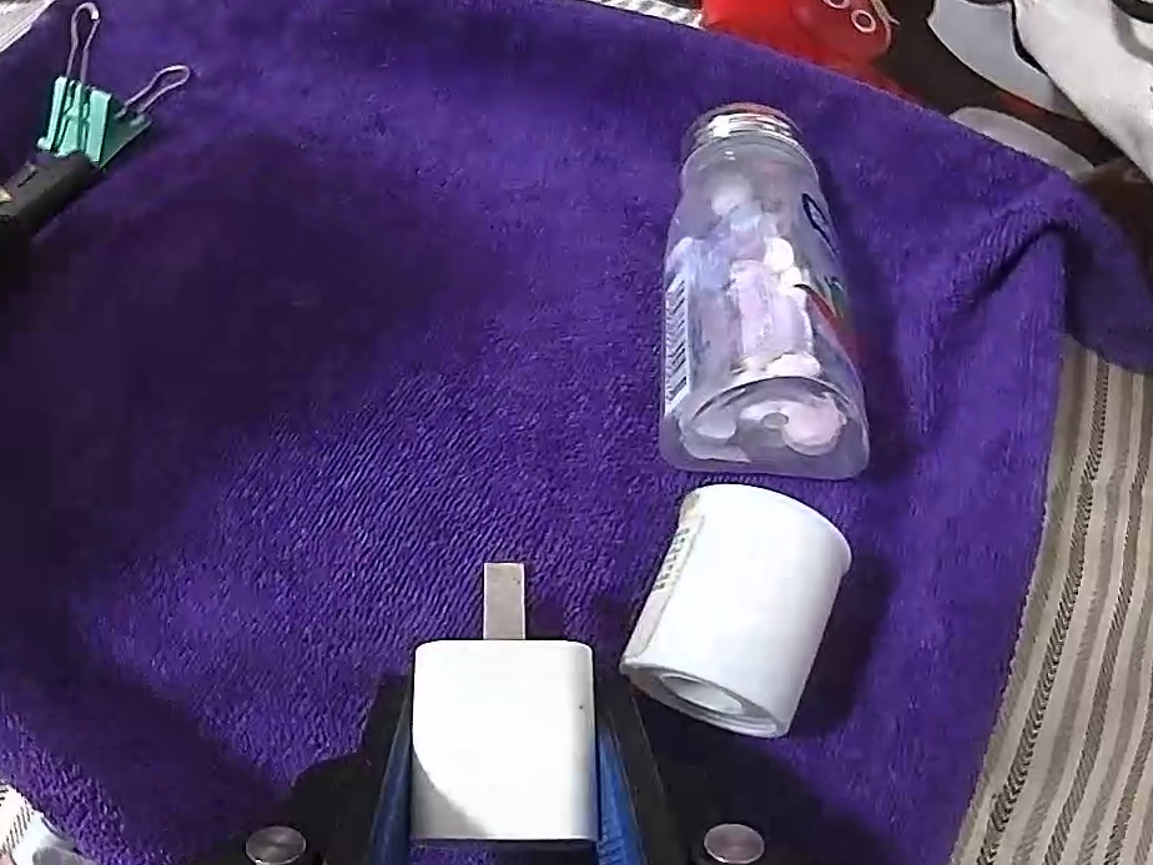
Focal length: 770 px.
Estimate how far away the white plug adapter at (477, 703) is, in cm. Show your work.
True size ~ 2.5 cm
Edge pixels: (413, 703), (593, 703)
Size in pixels = 593 - 413 = 180 px
Distance = focal length * true size / size in pixels = 770 * 2.5 / 180 = 10.7 cm
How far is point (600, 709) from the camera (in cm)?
10.5
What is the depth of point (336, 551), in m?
0.143
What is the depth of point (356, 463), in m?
0.151
